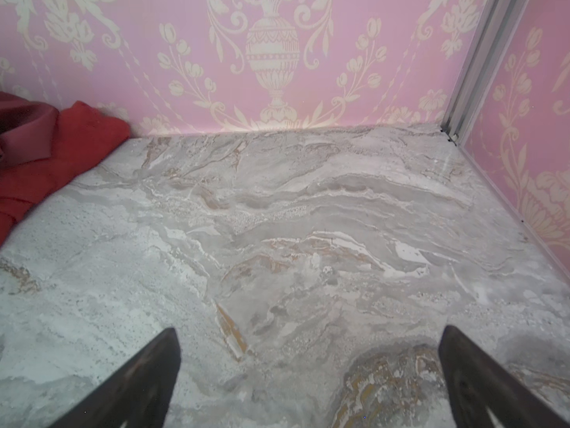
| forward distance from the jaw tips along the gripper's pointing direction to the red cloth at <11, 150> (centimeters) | 23.3 |
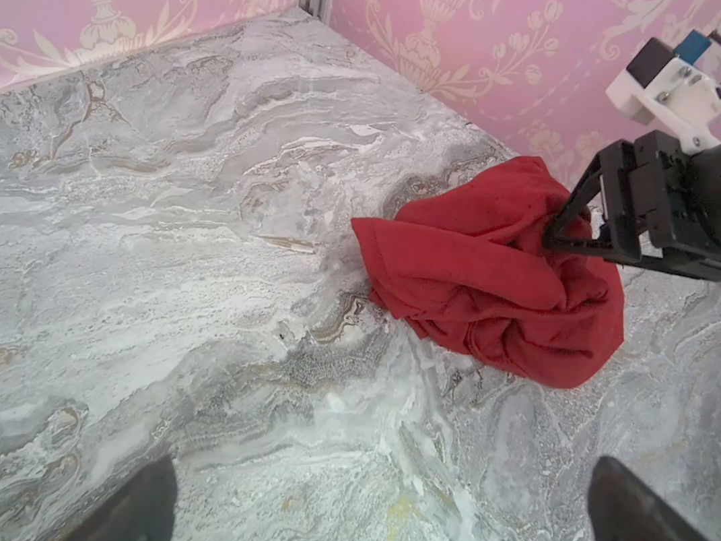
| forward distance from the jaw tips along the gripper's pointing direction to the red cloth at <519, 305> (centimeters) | 20.7 |
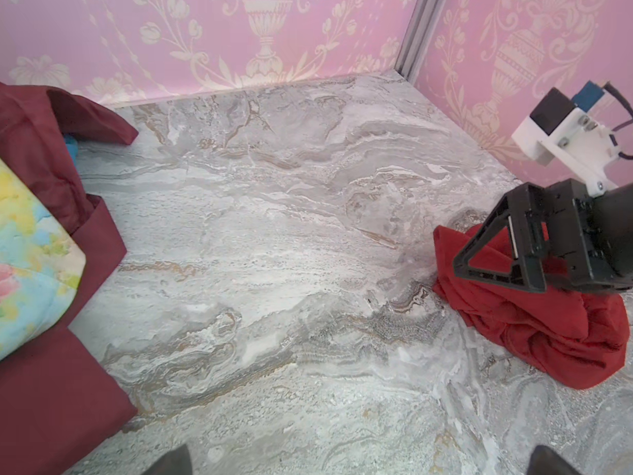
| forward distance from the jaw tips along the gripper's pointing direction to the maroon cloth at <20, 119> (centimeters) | 22.3 |
